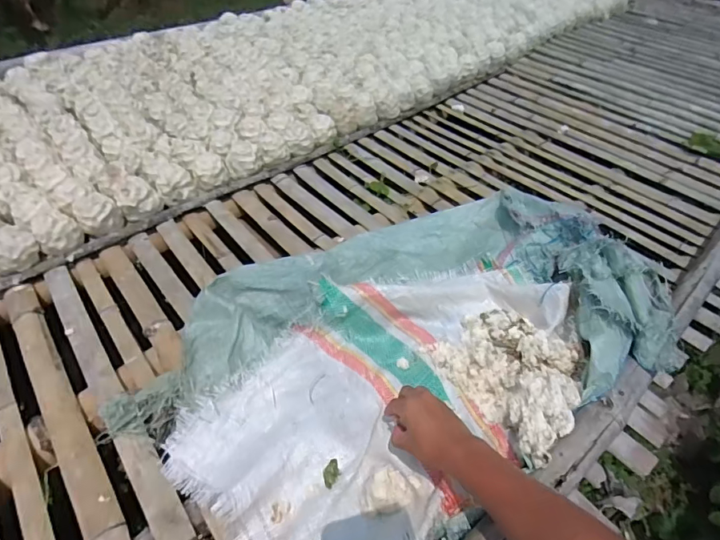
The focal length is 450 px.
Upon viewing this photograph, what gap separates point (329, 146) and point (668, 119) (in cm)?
107.6

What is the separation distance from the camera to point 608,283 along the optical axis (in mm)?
711

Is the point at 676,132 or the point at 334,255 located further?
the point at 676,132

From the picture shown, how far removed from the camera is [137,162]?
118.3 centimetres

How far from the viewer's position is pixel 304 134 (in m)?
1.276

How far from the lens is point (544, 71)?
1.698 meters

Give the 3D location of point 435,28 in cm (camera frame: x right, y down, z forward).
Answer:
(31.2, -99.3, 181.3)

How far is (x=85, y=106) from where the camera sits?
1364 millimetres

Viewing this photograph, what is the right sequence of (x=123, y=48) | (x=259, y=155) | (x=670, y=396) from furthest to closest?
(x=123, y=48) → (x=670, y=396) → (x=259, y=155)

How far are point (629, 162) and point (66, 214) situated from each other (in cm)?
141.2

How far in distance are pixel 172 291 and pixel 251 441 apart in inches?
16.12

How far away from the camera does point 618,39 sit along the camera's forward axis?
1.975 metres

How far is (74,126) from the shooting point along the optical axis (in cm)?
128.1

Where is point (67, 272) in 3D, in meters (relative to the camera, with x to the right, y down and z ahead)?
(-0.606, 0.004, 0.987)

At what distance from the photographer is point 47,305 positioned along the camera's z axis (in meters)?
0.924

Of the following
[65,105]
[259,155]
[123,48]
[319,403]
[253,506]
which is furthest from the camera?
[123,48]

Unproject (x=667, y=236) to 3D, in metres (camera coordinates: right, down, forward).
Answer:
(0.711, -0.077, 0.974)

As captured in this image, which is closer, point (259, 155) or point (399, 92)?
point (259, 155)

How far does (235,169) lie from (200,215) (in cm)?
15.5

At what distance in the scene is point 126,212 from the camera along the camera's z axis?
1069 millimetres

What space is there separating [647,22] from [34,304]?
2.667 meters

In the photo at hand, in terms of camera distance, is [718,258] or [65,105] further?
[65,105]

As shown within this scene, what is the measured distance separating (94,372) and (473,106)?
4.314 feet
